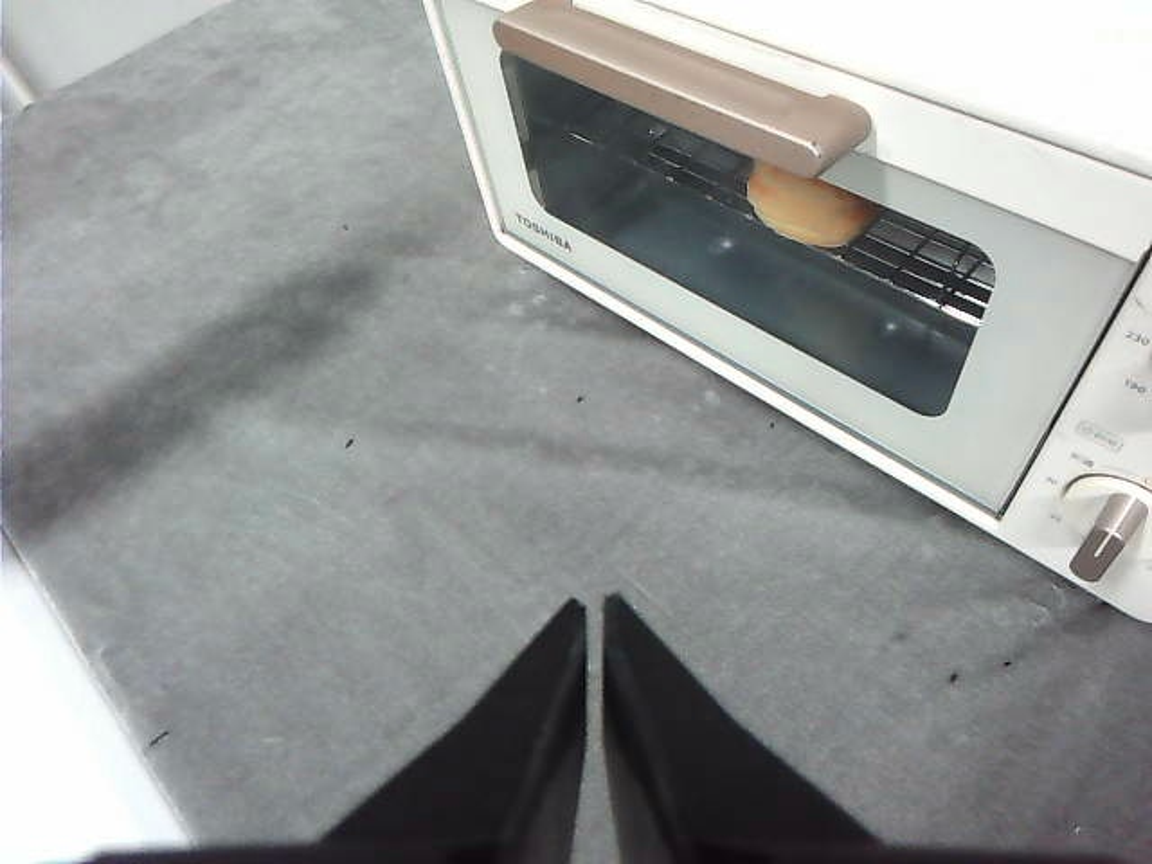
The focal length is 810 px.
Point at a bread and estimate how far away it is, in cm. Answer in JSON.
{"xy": [814, 211], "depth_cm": 31.1}
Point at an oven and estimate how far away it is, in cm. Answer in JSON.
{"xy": [1017, 359], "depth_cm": 25.9}
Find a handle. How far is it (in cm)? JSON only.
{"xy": [785, 126], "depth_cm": 22.9}
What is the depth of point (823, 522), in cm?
36.5
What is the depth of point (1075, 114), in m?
0.199
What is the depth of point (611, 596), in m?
0.357
